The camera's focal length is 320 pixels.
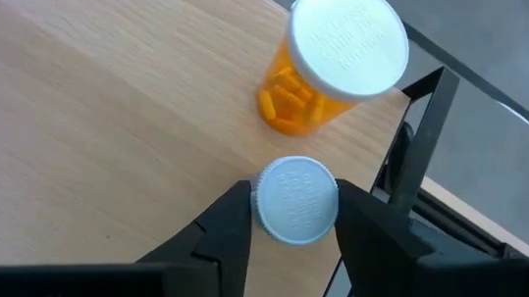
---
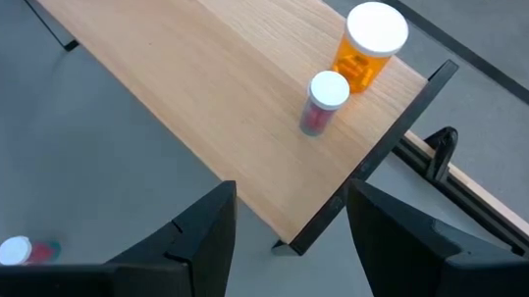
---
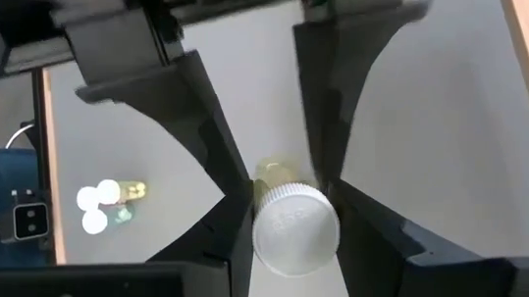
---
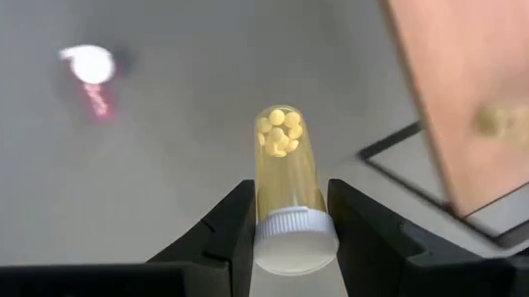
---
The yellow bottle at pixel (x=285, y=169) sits 11 cm from the camera.
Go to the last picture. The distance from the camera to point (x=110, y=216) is 32 cm.
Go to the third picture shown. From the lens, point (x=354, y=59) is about 10 cm away.
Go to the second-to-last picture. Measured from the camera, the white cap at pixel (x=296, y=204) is 9 cm away.
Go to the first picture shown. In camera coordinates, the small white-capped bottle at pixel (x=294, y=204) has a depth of 9 cm.
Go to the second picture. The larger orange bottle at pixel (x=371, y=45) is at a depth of 22 cm.
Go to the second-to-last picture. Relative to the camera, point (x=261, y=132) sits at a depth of 38 cm.
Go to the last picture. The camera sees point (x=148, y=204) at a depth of 32 cm.
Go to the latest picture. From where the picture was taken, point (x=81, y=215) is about 31 cm away.
